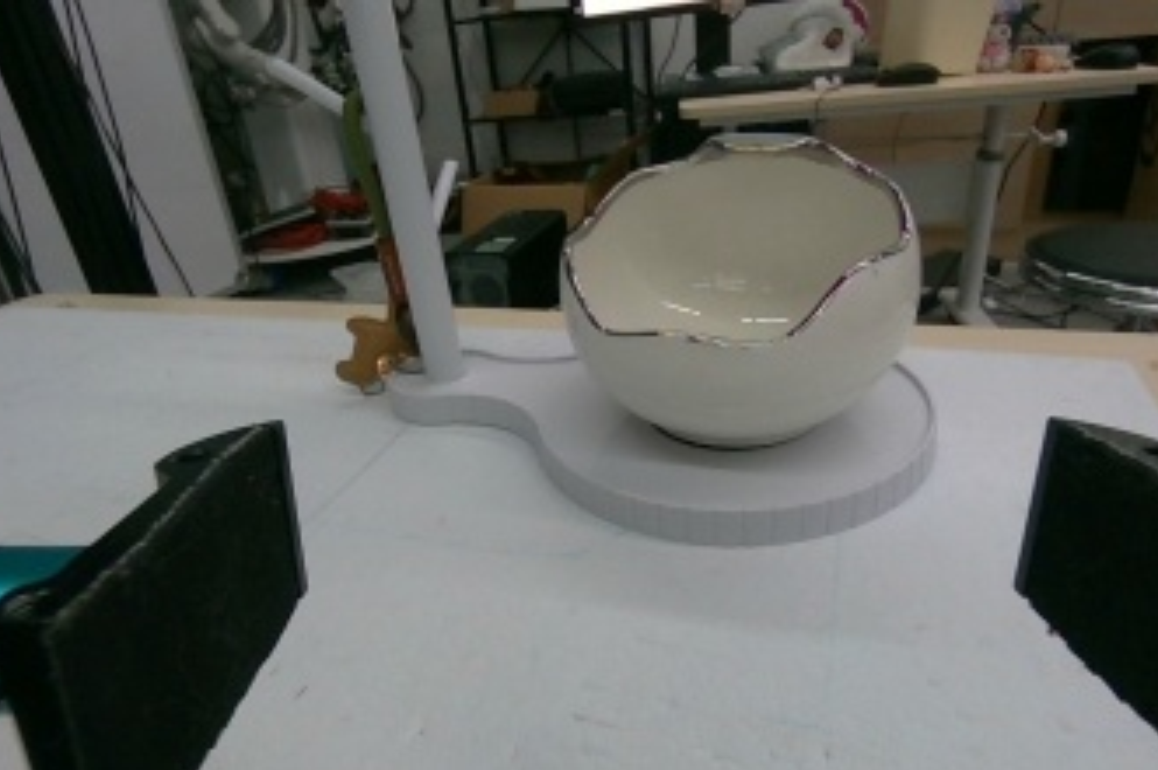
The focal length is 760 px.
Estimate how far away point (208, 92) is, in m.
2.727
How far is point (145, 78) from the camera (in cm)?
229.7
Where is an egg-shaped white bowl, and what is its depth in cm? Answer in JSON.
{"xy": [739, 260], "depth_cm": 33.7}
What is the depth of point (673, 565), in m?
0.260
